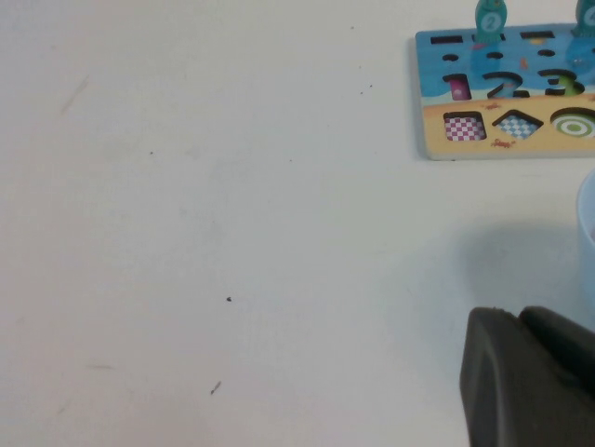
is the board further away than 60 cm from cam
nope

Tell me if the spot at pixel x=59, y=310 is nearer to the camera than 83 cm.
yep

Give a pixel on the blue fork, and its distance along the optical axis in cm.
no blue fork in view

